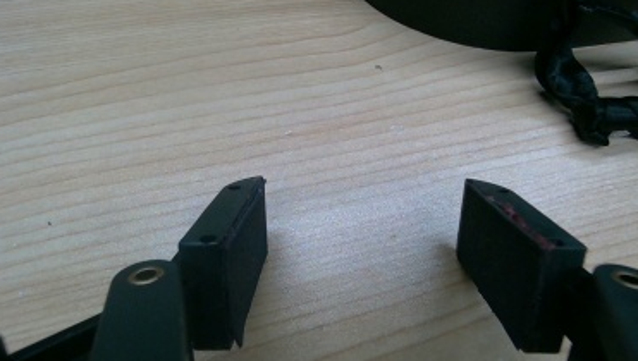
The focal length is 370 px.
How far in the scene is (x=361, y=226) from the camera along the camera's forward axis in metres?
0.11

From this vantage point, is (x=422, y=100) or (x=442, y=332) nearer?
(x=442, y=332)

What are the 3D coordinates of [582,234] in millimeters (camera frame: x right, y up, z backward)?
(78, -16, -108)

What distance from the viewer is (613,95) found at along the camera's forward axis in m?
0.14

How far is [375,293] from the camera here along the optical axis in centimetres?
10.1

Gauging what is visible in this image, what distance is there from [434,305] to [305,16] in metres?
0.13

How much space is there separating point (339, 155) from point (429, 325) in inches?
2.30

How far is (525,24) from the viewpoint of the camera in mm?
138

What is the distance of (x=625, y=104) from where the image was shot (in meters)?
0.12

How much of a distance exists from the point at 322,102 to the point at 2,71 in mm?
124

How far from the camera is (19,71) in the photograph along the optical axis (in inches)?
5.77

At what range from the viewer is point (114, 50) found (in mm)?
152

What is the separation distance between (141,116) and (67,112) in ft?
0.09

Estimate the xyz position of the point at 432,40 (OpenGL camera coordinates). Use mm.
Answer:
(47, 58, -154)

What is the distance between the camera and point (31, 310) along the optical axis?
100 millimetres

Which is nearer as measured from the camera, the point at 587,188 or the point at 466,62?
the point at 587,188

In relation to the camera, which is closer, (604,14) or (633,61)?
(604,14)
